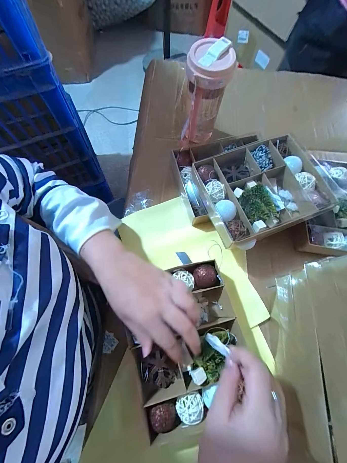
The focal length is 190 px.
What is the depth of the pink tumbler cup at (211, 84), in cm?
40.2
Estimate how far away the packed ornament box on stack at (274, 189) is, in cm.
36.8
